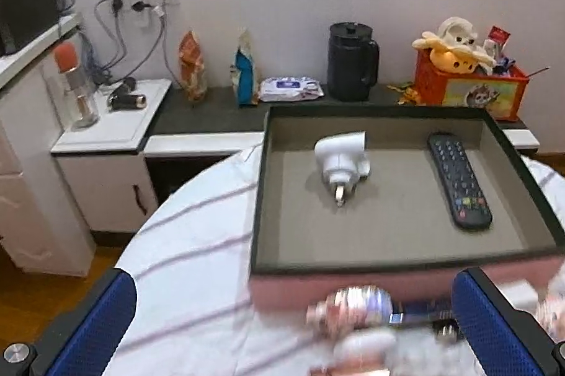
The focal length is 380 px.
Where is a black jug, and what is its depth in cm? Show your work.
Position in the image: (353, 54)
Opposite edges: (328, 61), (378, 63)
Span in the image = sqrt((378 - 328)^2 + (63 - 61)^2) = 50 px
True span ≈ 15.1 cm
Depth = focal length * true span / span in the image = 380 * 15.1 / 50 = 114.8 cm
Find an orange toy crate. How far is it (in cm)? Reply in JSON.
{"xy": [493, 93], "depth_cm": 104.3}
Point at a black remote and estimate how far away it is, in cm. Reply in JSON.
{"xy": [466, 202], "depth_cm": 37.2}
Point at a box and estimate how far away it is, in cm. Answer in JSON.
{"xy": [394, 235], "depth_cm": 36.1}
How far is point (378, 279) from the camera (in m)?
0.276
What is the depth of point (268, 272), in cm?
27.6
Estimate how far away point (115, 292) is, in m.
0.093
